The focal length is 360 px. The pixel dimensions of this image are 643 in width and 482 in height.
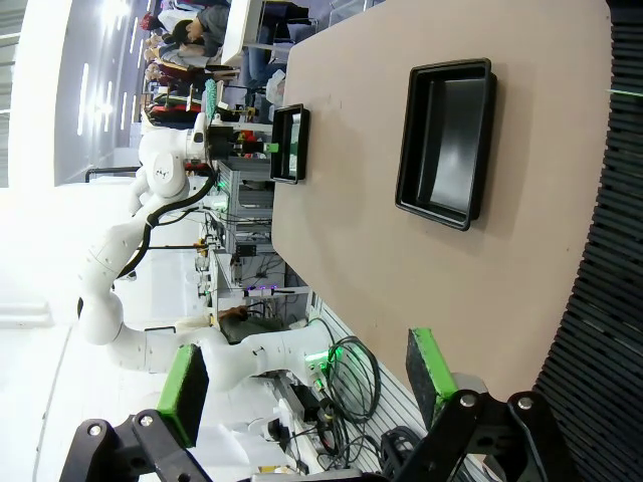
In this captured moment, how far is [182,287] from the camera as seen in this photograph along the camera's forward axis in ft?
8.35

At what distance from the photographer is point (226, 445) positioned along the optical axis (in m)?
1.07

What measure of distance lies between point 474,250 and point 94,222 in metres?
3.93

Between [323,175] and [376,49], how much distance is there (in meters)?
0.29

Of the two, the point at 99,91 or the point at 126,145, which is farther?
the point at 126,145

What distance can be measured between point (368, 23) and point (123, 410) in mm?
3474

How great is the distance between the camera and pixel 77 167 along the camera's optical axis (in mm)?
3834

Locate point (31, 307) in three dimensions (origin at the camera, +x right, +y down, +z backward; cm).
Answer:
(-329.3, 65.7, -317.2)

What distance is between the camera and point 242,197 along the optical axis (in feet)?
8.70

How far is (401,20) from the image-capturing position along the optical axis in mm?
484

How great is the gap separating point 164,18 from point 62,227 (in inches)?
96.32

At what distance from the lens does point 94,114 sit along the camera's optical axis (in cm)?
429.6

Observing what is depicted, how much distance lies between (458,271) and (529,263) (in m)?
0.10

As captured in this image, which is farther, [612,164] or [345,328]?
[345,328]

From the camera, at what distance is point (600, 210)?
233 mm

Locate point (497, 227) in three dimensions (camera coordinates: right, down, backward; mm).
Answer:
(188, -24, -361)

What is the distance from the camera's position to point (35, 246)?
3.07m

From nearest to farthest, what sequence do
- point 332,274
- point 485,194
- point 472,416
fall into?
point 472,416
point 485,194
point 332,274

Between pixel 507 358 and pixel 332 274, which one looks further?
pixel 332 274

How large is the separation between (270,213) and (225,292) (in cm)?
71.6

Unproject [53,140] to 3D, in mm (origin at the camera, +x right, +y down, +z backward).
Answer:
(-2764, -1129, -2922)

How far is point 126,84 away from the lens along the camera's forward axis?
18.366 feet

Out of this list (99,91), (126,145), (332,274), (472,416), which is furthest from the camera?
(126,145)
